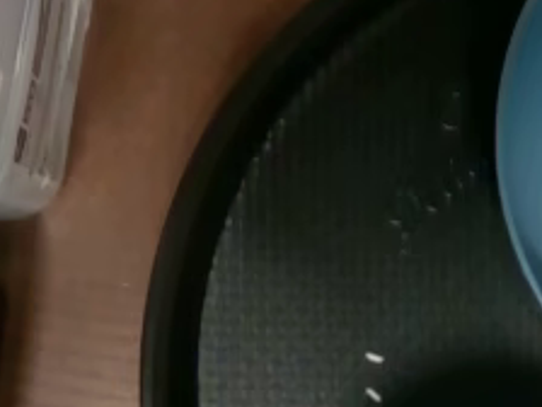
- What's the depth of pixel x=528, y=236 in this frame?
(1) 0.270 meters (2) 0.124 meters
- 1
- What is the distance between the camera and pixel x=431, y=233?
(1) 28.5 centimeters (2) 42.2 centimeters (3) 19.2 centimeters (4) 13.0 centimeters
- 1
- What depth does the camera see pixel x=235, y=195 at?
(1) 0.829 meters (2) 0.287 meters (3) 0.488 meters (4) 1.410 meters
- 2
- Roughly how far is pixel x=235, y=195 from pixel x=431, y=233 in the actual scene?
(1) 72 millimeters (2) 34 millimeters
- 1
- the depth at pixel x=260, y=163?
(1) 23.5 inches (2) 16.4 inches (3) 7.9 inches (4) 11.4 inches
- 4
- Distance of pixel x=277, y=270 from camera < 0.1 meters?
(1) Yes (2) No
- 2
